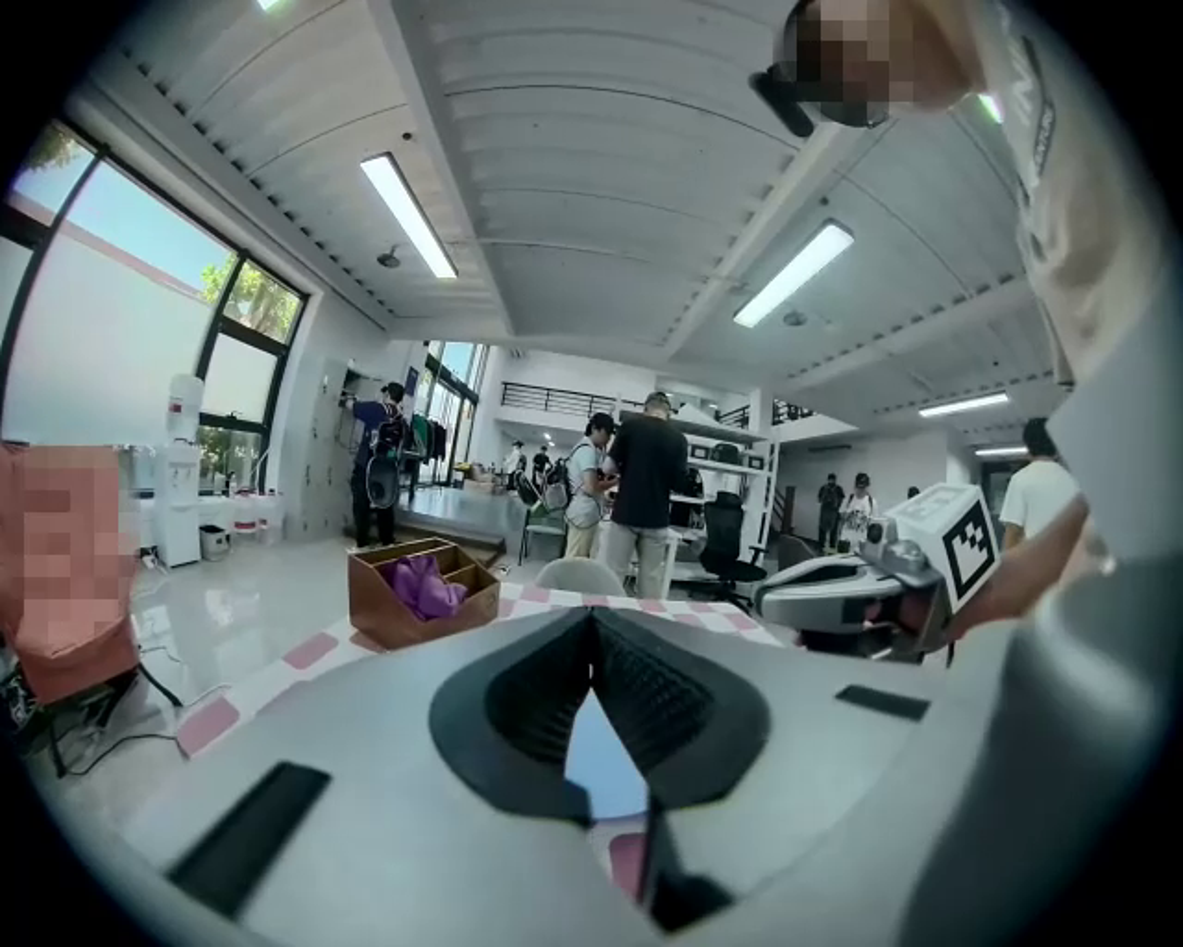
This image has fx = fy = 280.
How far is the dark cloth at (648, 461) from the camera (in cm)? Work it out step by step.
True span ≈ 66.7 cm
Edge pixels: (648, 417), (648, 528)
Span in pixels = 528 - 417 = 111 px
Distance from the camera = focal length * true span / span in pixels = 280 * 66.7 / 111 = 168.3 cm
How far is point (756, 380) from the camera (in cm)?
350.3
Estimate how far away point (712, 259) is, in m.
1.82
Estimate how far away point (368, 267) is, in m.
2.12
